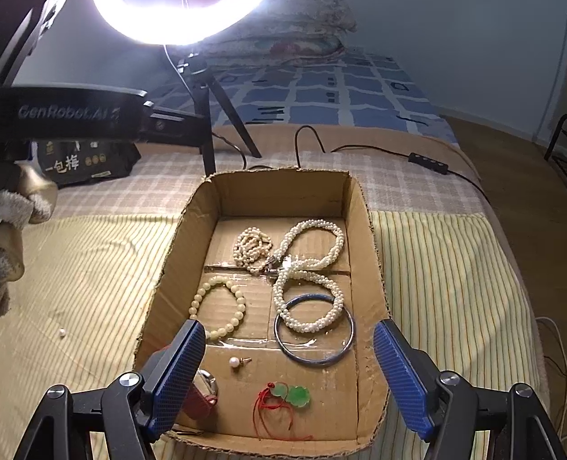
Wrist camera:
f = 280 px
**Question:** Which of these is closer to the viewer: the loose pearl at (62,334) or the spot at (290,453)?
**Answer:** spot at (290,453)

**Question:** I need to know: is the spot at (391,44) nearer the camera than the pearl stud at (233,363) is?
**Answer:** No.

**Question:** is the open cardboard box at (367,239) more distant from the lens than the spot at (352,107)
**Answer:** No.

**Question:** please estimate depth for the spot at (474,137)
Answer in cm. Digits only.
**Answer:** 120.7

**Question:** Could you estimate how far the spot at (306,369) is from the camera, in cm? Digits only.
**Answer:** 20.6

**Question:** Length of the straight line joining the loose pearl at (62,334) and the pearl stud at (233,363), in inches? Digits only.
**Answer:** 8.8

